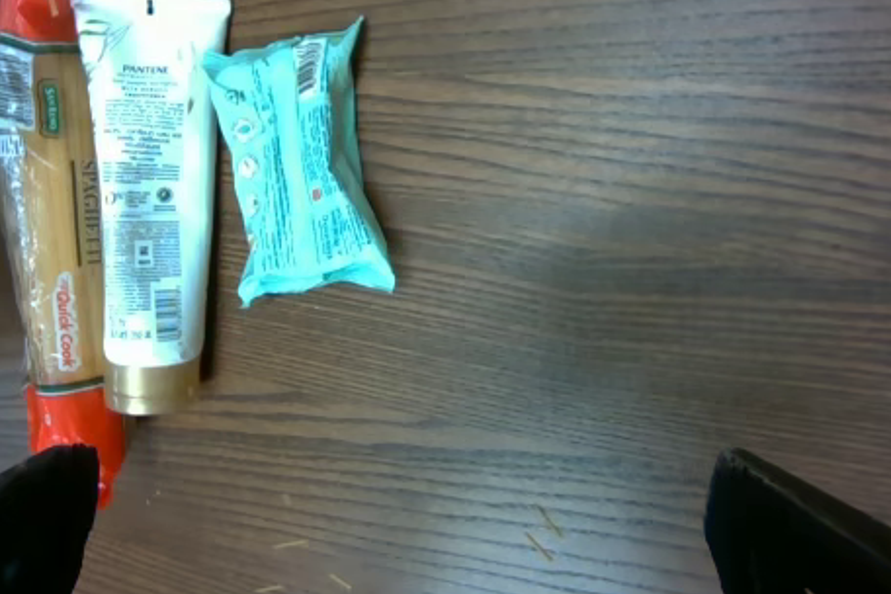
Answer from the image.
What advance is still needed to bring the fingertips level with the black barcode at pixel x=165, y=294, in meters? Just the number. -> 0.206
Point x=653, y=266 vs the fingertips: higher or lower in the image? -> Higher
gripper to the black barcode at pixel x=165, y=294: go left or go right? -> left
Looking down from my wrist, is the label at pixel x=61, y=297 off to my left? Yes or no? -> Yes
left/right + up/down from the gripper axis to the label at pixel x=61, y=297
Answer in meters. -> left by 0.173 and down by 0.086
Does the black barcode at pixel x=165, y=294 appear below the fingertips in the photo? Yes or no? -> No
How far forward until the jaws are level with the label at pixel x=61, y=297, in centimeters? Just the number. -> 21.0
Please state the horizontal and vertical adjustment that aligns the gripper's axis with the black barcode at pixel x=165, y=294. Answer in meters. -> left by 0.117 and down by 0.081
